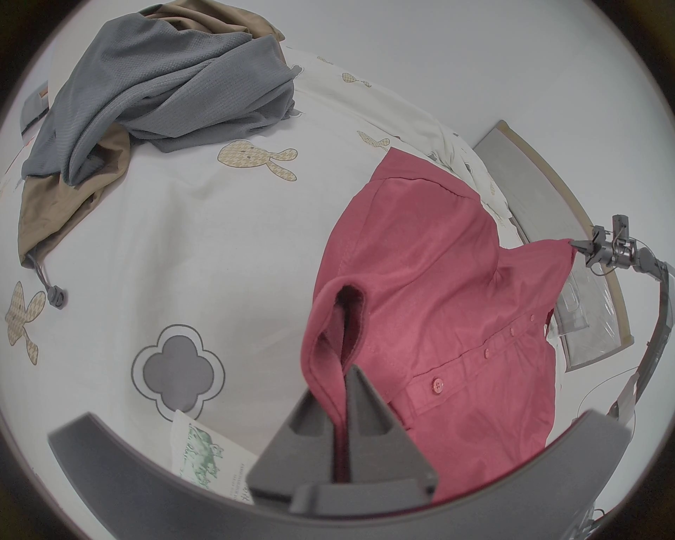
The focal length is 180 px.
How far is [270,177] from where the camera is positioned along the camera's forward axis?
0.146 m

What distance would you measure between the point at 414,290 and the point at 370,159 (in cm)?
21.8

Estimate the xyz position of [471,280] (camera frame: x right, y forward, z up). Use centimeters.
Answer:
(14.6, 16.9, -1.1)

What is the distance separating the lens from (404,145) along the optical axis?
390 millimetres

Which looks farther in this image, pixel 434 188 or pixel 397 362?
pixel 434 188

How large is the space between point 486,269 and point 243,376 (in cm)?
26.7

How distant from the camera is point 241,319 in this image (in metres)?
0.091

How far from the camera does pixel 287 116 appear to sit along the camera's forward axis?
21.8 centimetres

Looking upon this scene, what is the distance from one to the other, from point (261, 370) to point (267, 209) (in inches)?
4.35

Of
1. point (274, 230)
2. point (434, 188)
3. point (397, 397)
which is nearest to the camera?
point (397, 397)

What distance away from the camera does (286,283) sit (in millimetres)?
112

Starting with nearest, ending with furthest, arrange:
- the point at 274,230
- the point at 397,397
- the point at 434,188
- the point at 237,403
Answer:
the point at 237,403
the point at 397,397
the point at 274,230
the point at 434,188

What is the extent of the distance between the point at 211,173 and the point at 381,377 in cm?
19.4

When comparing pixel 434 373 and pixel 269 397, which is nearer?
pixel 269 397

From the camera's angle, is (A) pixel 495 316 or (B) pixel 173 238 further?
(A) pixel 495 316

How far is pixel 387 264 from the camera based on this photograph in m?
0.125

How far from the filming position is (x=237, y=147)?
14.5 cm

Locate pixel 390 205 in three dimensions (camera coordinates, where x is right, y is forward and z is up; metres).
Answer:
(0.042, 0.135, 0.051)

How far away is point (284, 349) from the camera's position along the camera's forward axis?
0.095 meters

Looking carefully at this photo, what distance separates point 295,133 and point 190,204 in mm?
176

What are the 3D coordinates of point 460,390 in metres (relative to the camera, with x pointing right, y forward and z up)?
(0.105, 0.118, -0.102)

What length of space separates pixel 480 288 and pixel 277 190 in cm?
24.5

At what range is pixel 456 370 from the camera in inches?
4.82
